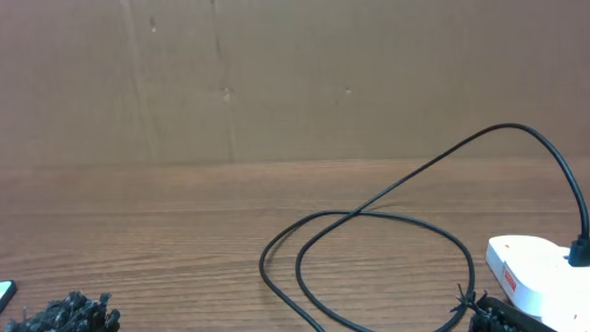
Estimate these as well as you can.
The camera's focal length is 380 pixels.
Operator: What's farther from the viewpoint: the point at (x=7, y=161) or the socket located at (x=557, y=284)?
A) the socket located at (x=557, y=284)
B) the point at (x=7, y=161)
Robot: B)
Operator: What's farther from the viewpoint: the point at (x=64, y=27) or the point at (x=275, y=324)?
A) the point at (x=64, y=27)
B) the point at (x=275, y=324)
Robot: A)
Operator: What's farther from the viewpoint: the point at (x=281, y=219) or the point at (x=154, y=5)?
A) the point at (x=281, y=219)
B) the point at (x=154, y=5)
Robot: B)
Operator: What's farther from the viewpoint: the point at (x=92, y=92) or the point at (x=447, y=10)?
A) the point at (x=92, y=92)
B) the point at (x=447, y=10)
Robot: A)
